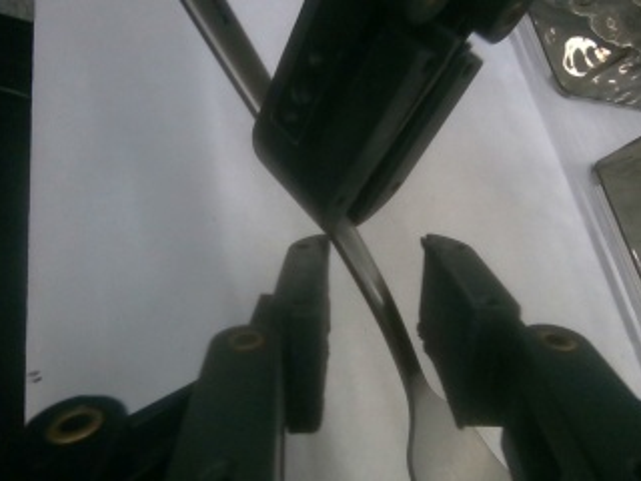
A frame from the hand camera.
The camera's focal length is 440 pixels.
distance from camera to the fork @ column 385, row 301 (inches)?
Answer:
3.5 inches
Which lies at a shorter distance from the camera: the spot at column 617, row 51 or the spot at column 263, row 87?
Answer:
The spot at column 263, row 87
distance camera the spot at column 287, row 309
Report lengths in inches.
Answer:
2.8 inches
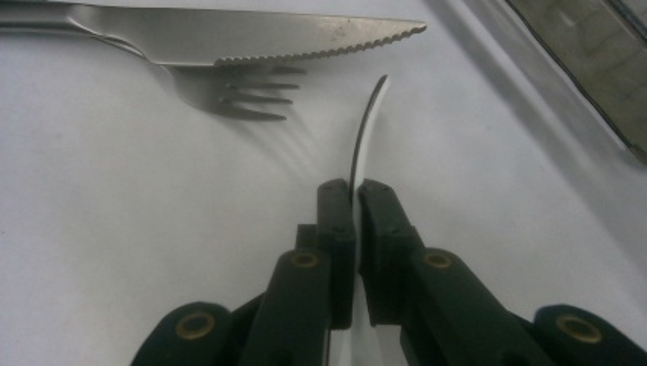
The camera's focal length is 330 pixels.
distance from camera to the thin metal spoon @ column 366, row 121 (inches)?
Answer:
4.9 inches
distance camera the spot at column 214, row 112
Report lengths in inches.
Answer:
5.1 inches
